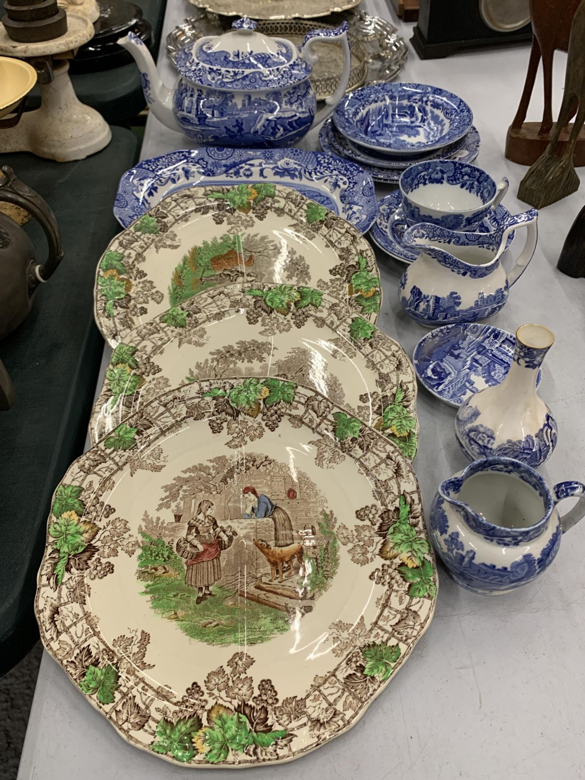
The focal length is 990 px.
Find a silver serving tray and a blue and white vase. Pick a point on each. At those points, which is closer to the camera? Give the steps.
Silver serving tray: pixel (328, 69), depth ≈ 130.5 cm
Blue and white vase: pixel (511, 409), depth ≈ 81.7 cm
Comparison: 81.7 < 130.5
Closer to the camera: blue and white vase
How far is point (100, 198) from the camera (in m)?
1.147
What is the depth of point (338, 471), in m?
0.812
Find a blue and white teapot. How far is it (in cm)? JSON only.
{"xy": [241, 87], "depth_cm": 105.1}
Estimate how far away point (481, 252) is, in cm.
92.0
